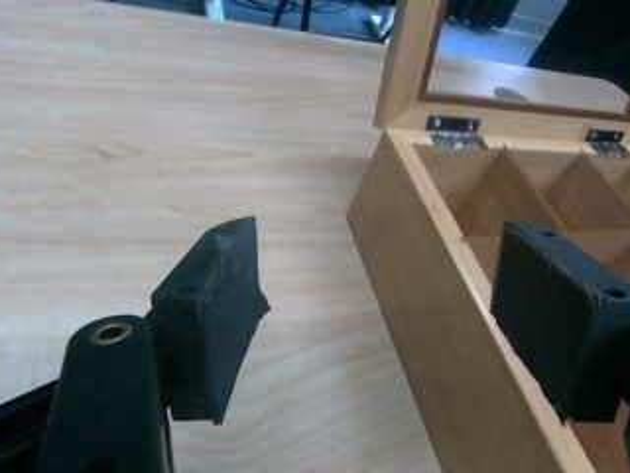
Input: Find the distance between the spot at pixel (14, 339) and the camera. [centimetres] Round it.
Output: 19 centimetres
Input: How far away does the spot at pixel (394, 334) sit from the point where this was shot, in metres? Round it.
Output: 0.23 metres
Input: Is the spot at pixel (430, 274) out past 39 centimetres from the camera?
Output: nope
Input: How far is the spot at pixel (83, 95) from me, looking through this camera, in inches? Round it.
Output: 12 inches
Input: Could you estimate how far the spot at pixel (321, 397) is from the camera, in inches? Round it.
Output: 8 inches
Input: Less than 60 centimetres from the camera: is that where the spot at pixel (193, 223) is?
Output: yep
